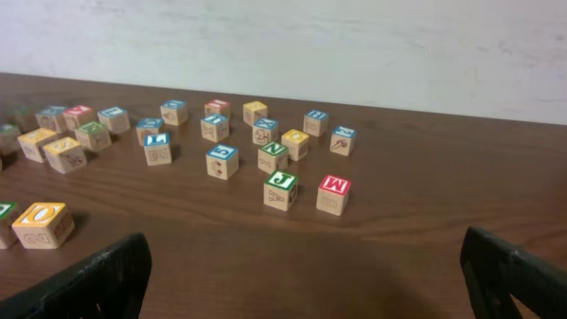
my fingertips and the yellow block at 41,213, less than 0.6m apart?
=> yes
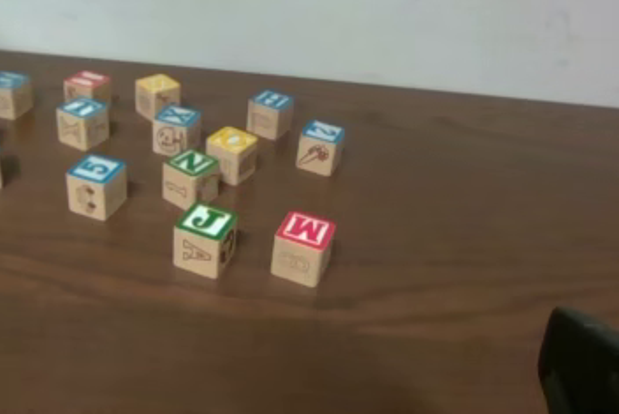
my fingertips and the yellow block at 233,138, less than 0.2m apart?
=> no
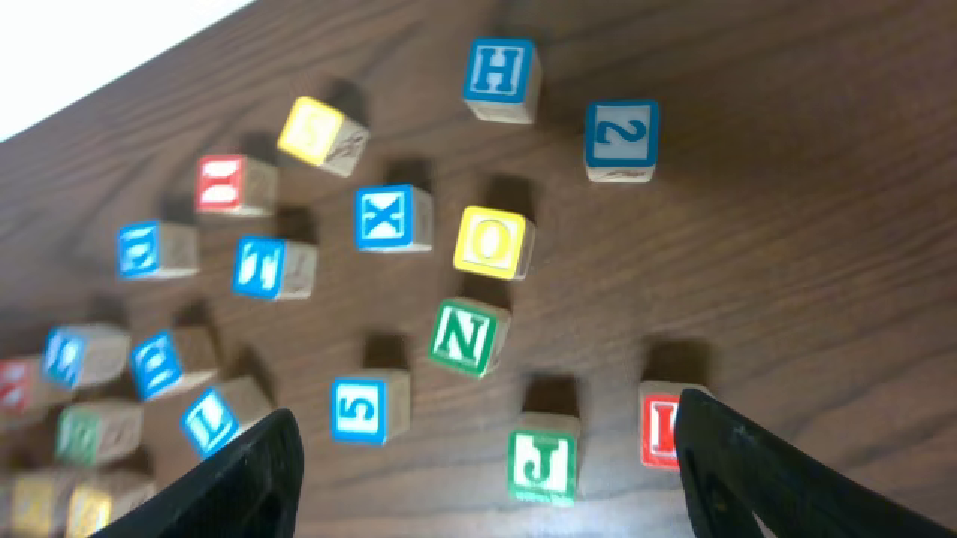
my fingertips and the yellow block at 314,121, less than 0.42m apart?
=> yes
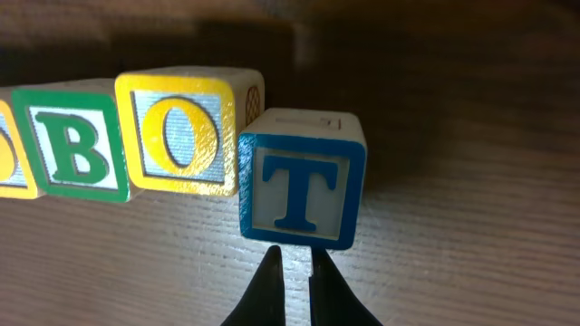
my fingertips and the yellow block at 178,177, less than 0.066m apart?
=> yes
